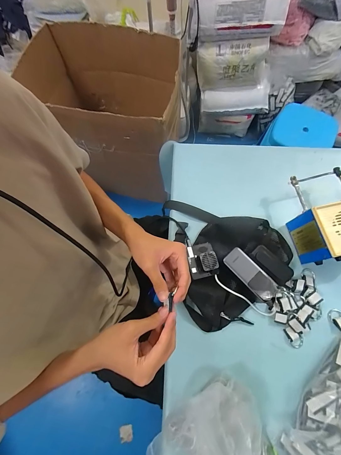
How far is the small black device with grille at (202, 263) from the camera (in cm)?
50.9
